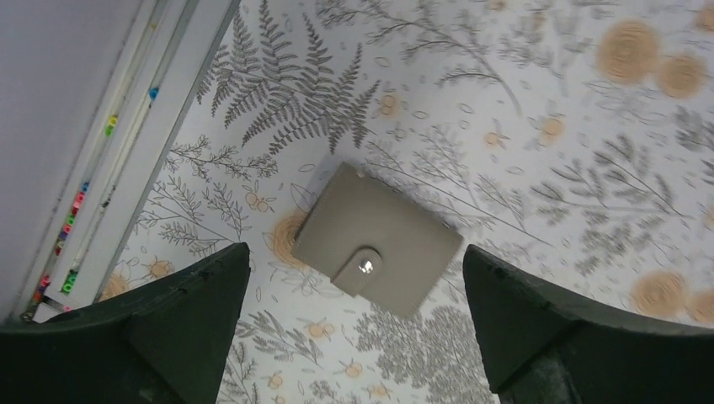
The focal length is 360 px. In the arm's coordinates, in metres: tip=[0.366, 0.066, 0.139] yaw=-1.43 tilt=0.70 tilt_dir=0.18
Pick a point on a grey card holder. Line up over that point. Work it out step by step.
Grey card holder: pixel (373, 240)
Spot straight below the gripper: (361, 204)
Offset right in the picture ≈ 0.008 m
Offset up in the picture ≈ -0.026 m
Picture right, in the arm's axes = (cos(yaw), sin(yaw)) = (cos(-1.43), sin(-1.43)) = (0.140, -0.990)
Picture up, in the arm's axes = (-sin(yaw), cos(yaw)) = (0.990, 0.140)
Move = offset right × picture right + offset up × picture up = 0.008 × (0.140, -0.990) + (-0.026) × (0.990, 0.140) = (-0.025, -0.012) m
Goal = tip + move = (0.366, 0.066) + (-0.025, -0.012) = (0.341, 0.054) m
Distance to move = √((-0.025)² + (-0.012)²) = 0.028 m
Lined up already (within 0.02 m)? 0.028 ≥ 0.02, so no
